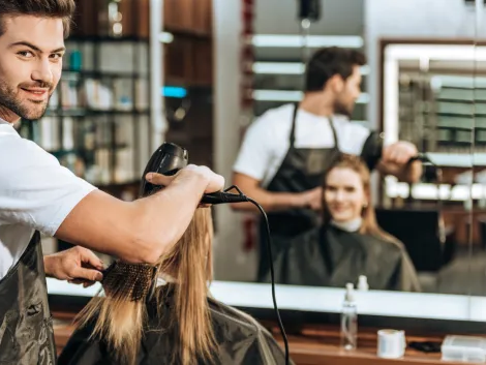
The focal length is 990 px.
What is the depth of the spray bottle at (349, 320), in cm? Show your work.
Opposite edges: (350, 282), (348, 350)
Real span ≈ 19.3 cm
Span in pixels = √((350 - 348)² + (350 - 282)²) = 68 px
Distance = focal length · real span / span in pixels = 990 · 19.3 / 68 = 281.0 cm
